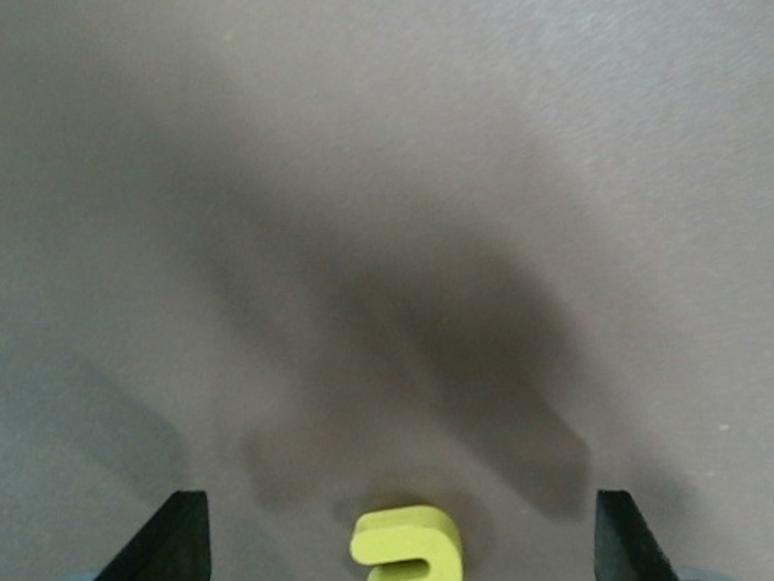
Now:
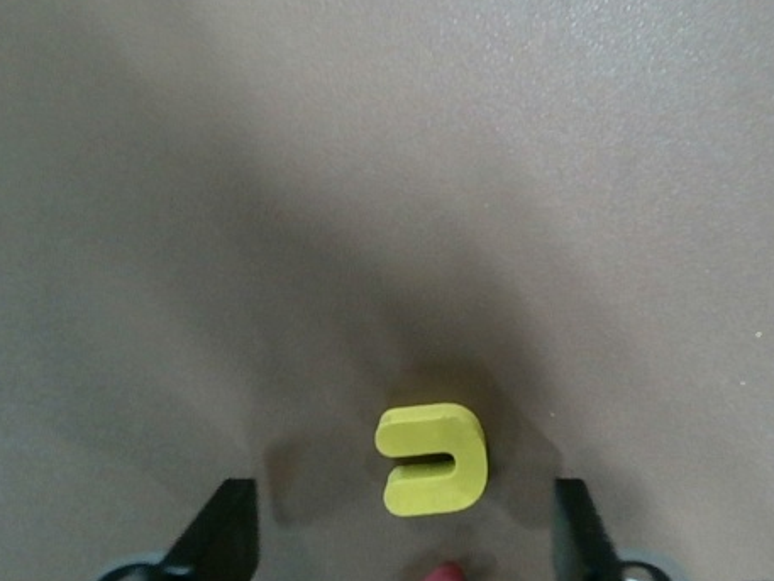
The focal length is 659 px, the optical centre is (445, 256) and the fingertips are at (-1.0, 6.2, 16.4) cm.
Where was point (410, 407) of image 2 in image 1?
[385, 511]
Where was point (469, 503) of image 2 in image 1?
out of view
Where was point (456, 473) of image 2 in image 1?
[431, 576]
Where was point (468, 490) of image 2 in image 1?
out of view
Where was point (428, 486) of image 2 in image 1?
out of view
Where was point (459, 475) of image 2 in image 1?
[435, 578]
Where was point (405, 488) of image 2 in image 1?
out of view
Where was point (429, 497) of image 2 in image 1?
out of view
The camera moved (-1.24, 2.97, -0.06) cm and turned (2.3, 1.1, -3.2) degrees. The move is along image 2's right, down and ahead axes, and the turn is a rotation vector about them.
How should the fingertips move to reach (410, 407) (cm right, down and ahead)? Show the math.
Match in image 1: (385, 511)
Lens distortion: small
With the camera's turn undone = (385, 511) rotated by (-2.3, -1.1, 3.2) degrees = (356, 538)
Shift in y = 538 - 407 = 131 px
Pixels from centre = 538 - 256 = 282 px
Depth = (focal length * move down - pixels from centre * move ahead) / shift = (659 * 2.97 - 282 * (-0.06)) / 131 = (1957.23 - (-16.92)) / 131 = 1974.15 / 131 = 15.1 cm
Right of the camera = (x - centre x) * depth / focal length = (410 - 445) * 15.1 / 659 = -0.8 cm
Down from the camera = (y - centre y) * depth / focal length = (407 - 256) * 15.1 / 659 = 3.5 cm
From the fingertips = (right, down, depth) - fingertips = (-0.8, 3.5, 15.1) - (-1.0, 6.2, 16.4) = (0.2, -2.7, -1.3) cm
If I closed now, would that point be between the fingertips? no
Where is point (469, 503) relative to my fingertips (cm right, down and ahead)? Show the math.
Match in image 1: out of view, so can't triangulate
Depth by eye: about 14.5 cm
Right of the camera = (x - centre x) * depth / focal length = (469 - 445) * 14.5 / 659 = 0.5 cm
Down from the camera = (y - centre y) * depth / focal length = (503 - 256) * 14.5 / 659 = 5.4 cm
From the fingertips = (right, down, depth) - fingertips = (0.5, 5.4, 14.5) - (-1.0, 6.2, 16.4) = (1.5, -0.8, -1.9) cm
If I closed now, would that point be between the fingertips? yes
